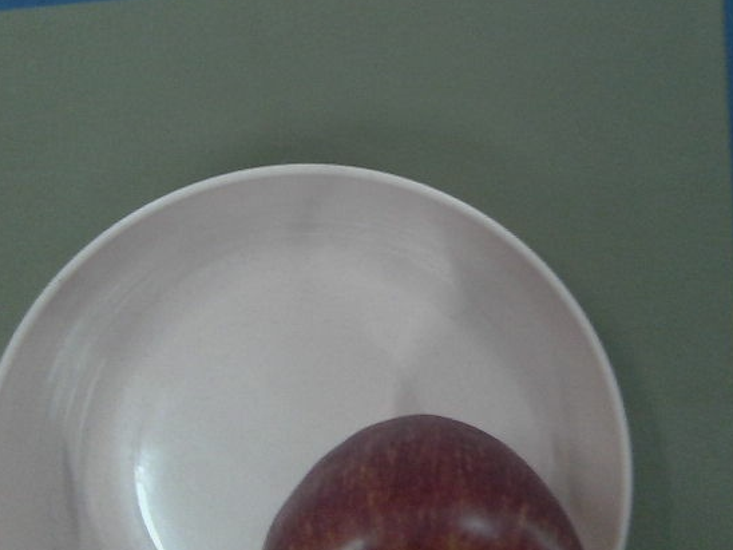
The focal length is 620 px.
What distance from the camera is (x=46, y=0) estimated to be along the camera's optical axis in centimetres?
21.2

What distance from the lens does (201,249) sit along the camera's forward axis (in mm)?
203

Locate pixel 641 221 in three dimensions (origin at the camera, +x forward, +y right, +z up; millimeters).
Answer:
(212, 95, 18)

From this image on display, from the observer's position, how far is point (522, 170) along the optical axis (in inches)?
8.33

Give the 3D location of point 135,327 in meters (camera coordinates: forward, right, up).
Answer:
(0.210, -0.077, -0.017)

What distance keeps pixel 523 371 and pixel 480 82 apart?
99 millimetres

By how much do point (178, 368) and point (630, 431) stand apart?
6.19 inches

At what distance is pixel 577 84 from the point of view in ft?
0.687

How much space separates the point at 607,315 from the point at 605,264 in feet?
0.058

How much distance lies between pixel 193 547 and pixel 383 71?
6.95 inches

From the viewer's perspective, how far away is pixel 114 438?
0.215 m

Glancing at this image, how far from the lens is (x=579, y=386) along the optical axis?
0.197 m

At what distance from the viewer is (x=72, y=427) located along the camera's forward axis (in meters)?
0.212

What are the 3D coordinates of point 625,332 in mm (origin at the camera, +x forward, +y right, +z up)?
(214, 89, -20)

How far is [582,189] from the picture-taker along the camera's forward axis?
21.2cm

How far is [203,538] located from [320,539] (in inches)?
3.12

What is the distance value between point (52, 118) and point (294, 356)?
4.60 inches

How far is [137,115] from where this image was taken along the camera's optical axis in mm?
213
